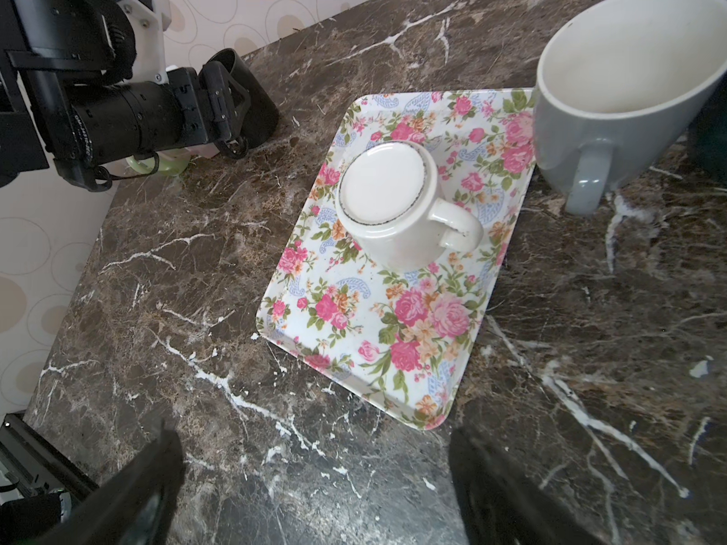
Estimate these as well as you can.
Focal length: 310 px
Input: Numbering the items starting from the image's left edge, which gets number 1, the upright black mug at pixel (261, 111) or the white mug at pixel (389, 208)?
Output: the upright black mug
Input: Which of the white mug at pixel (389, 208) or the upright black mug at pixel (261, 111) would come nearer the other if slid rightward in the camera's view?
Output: the upright black mug
